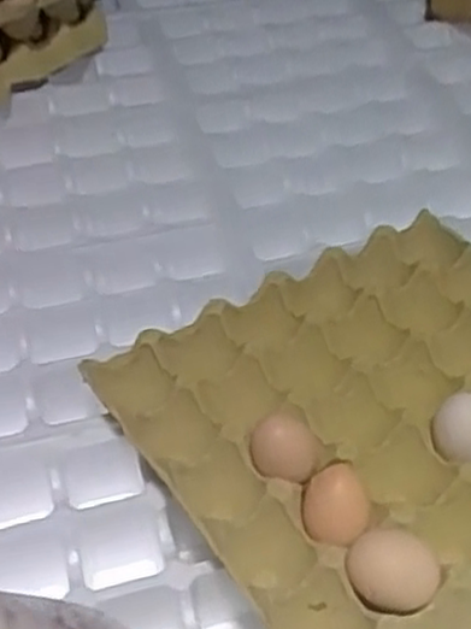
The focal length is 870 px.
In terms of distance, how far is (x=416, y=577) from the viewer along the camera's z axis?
43.7 cm

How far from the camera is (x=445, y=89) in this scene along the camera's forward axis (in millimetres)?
901

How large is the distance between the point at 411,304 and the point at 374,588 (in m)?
0.228

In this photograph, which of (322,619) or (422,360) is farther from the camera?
(422,360)

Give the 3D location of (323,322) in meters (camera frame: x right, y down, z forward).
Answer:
(0.060, 0.006, 0.591)

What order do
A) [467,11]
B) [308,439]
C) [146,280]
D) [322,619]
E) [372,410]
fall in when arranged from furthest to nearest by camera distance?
[467,11] → [146,280] → [372,410] → [308,439] → [322,619]

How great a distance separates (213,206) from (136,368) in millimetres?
228

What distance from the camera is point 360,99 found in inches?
35.66

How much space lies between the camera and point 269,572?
1.560 ft

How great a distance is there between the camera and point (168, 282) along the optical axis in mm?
682

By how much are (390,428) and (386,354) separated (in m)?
0.064

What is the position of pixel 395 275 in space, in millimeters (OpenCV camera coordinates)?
(115, -27, 624)

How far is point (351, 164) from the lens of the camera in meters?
0.820

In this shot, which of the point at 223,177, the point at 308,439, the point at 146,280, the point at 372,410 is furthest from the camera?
the point at 223,177

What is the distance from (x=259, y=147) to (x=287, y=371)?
334 mm

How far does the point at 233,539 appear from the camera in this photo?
0.476 m

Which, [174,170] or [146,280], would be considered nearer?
[146,280]

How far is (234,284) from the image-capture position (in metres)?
0.683

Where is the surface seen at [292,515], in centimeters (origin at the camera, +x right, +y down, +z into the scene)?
(3.2, 11.3, 47.9)

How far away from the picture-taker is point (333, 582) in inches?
17.59

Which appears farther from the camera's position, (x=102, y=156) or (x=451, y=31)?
(x=451, y=31)

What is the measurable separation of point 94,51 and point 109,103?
12.7 centimetres

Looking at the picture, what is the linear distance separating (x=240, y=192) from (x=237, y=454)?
0.316 meters
